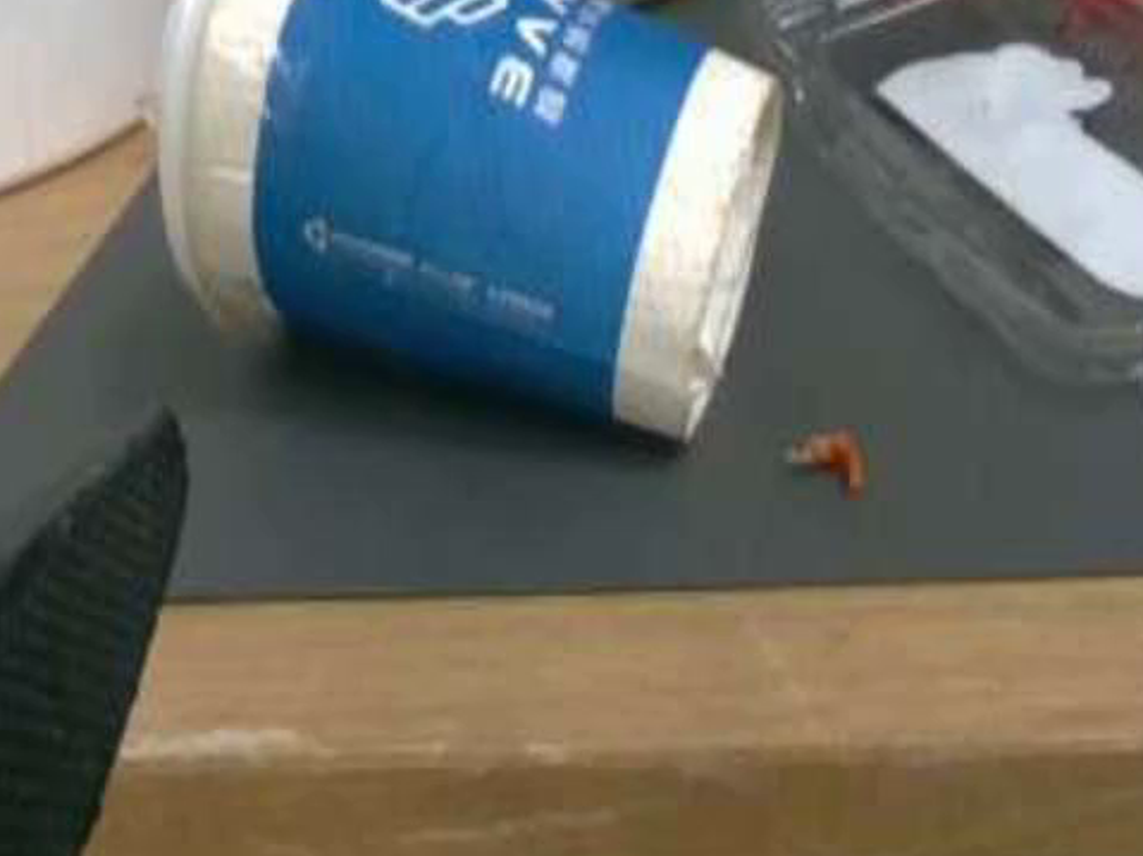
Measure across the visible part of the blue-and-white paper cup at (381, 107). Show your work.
Real size ≈ 13.1 cm
Edges: (165, 55), (763, 201)
Size in pixels = sqrt((763 - 165)^2 + (201 - 55)^2) = 616 px
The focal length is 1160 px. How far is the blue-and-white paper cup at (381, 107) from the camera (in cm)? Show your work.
Distance from the camera = focal length * real size / size in pixels = 1160 * 13.1 / 616 = 24.7 cm
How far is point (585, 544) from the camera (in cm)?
22.4
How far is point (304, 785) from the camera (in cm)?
19.5
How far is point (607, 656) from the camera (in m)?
0.203
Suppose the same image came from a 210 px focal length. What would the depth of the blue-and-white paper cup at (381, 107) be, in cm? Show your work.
Distance from the camera = focal length * real size / size in pixels = 210 * 13.1 / 616 = 4.5 cm
